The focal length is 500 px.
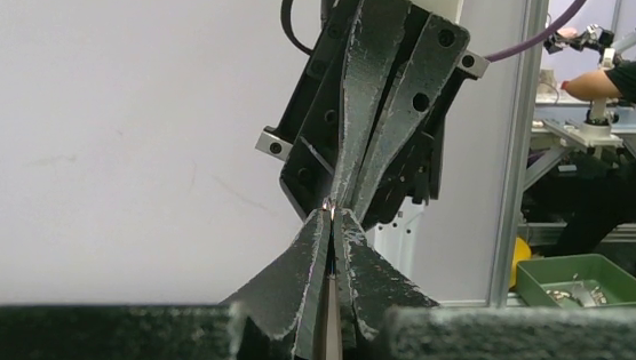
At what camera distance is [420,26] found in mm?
221

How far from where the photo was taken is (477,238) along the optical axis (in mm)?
867

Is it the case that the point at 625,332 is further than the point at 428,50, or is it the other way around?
the point at 428,50

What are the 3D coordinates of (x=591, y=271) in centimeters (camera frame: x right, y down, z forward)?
(55.0, 18.4, 97.4)

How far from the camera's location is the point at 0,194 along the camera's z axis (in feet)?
2.72

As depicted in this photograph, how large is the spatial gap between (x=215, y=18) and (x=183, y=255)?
0.40 meters

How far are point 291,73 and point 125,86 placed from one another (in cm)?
25.4

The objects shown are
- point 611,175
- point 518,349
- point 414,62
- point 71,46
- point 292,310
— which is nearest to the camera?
point 518,349

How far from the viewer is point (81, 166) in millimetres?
811

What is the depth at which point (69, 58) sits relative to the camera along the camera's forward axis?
0.75 metres

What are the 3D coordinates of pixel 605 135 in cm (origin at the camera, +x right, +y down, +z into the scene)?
(116.2, -17.9, 193.5)

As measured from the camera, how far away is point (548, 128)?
6.756ft

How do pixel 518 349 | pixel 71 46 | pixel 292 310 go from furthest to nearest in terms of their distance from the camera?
pixel 71 46 → pixel 292 310 → pixel 518 349

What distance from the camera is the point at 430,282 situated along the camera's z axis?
2.960 feet

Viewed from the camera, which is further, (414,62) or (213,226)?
(213,226)

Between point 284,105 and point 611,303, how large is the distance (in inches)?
27.78

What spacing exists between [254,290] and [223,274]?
0.83 metres

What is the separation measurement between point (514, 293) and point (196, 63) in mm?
711

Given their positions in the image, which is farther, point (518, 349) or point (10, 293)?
point (10, 293)

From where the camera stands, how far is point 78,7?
72.0 centimetres

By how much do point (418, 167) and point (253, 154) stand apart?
585mm

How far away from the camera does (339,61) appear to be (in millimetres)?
228

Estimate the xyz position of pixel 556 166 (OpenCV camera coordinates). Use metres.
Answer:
(1.095, -0.063, 2.222)
